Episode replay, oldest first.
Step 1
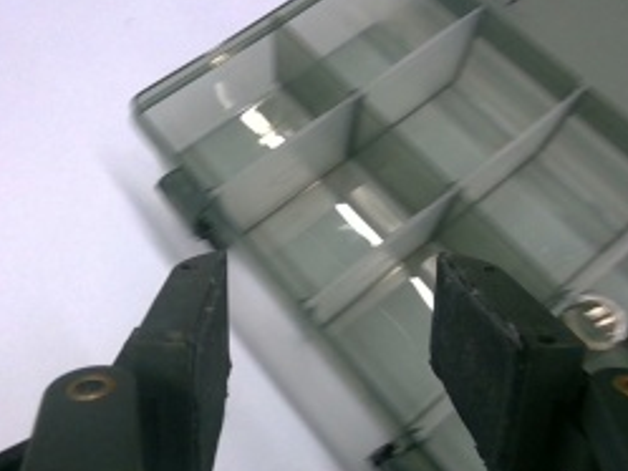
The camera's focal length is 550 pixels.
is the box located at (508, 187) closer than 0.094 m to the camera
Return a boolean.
false
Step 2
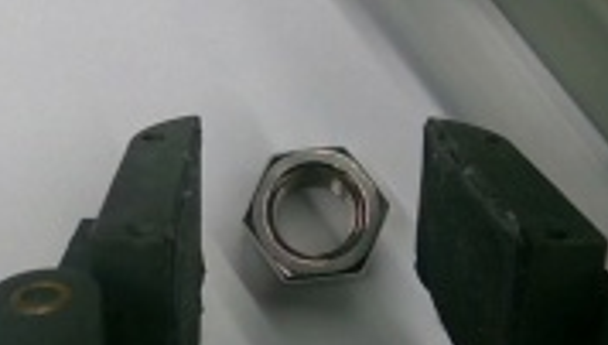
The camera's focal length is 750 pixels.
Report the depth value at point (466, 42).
about 0.138 m
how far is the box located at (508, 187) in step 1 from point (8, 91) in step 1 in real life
about 0.222 m
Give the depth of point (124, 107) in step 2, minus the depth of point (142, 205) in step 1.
-0.088 m
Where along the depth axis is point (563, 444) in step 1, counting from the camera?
about 0.072 m
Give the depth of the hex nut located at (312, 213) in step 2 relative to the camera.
about 0.130 m
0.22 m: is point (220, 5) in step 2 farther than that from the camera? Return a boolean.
false
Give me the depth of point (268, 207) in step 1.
about 0.213 m
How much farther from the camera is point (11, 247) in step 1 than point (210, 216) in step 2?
0.082 m
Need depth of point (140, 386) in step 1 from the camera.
about 0.070 m
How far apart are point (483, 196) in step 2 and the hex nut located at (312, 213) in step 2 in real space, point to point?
about 0.051 m
